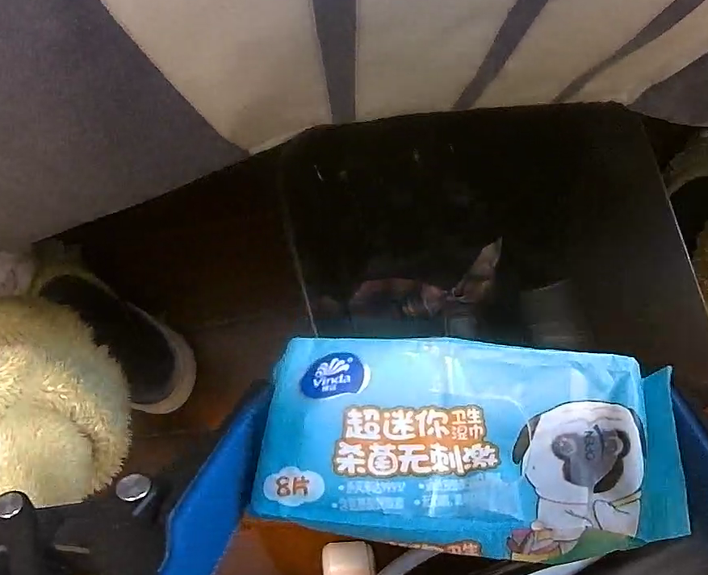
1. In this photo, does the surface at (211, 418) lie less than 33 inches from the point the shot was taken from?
Yes.
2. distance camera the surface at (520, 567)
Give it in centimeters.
24.6
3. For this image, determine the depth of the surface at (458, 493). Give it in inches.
3.4
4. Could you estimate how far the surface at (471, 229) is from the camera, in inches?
8.6
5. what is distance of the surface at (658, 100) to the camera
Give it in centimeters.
20.3
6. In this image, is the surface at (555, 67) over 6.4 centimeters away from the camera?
Yes.
